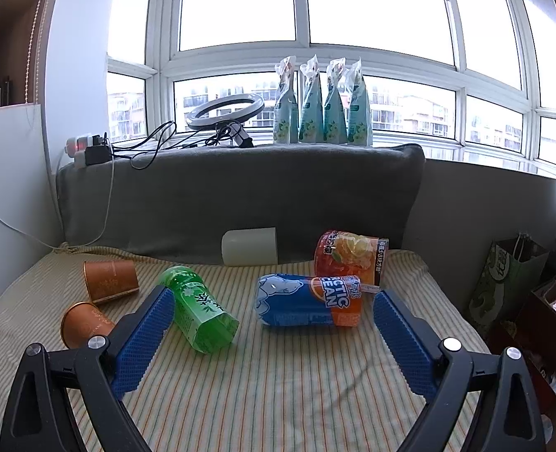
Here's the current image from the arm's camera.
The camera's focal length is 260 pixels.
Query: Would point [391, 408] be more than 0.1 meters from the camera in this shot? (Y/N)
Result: Y
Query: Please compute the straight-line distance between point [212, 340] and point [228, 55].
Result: approximately 1.190 meters
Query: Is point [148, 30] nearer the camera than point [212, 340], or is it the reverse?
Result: point [212, 340]
